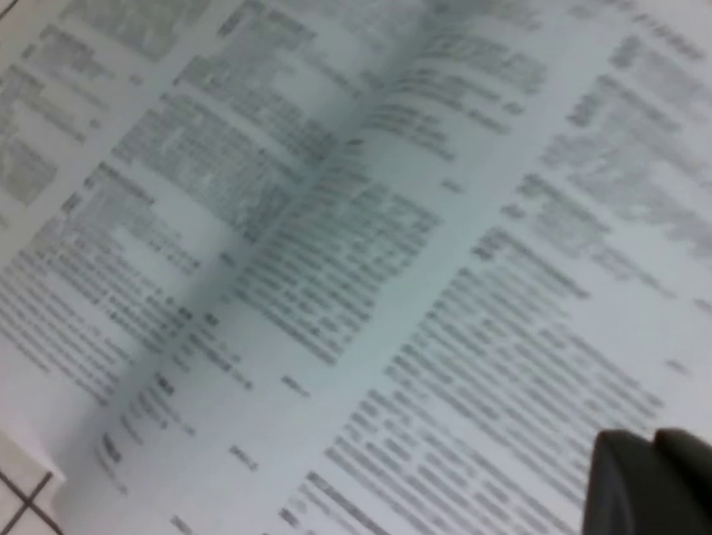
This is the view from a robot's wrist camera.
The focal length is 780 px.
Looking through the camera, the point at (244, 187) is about 34.3cm away.
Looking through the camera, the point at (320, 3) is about 37.8cm away.
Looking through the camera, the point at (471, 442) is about 25.5cm away.
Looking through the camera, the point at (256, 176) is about 34.3cm away.
